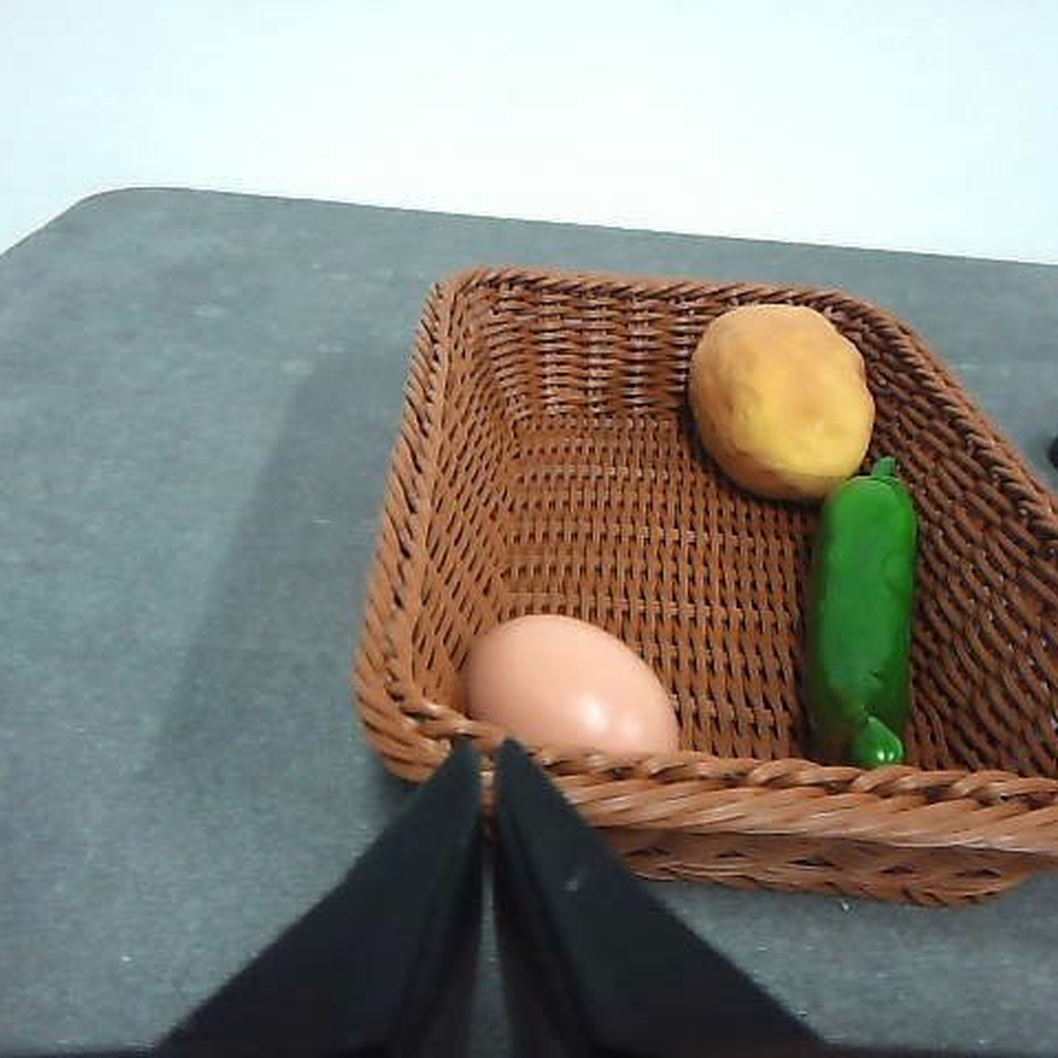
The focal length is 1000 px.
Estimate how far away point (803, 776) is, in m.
0.203
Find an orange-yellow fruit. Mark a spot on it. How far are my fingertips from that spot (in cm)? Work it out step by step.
Where the fingertips would meet: at (496, 770), depth ≈ 12.3 cm
Orange-yellow fruit: at (781, 400), depth ≈ 35.2 cm
Ahead = object depth - fingertip depth = 35.2 - 12.3 = 22.9 cm
Right of the fingertips ≈ 10.2 cm
Down from the fingertips ≈ -7.5 cm
Distance = √(ahead² + right² + down²) = √(22.9² + 10.2² + (-7.5)²) = 26.2 cm
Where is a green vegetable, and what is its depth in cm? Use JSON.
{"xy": [860, 607], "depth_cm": 29.1}
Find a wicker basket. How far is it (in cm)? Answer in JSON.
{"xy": [430, 552], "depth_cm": 26.2}
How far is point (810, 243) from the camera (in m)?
0.702
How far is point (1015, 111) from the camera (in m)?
0.652
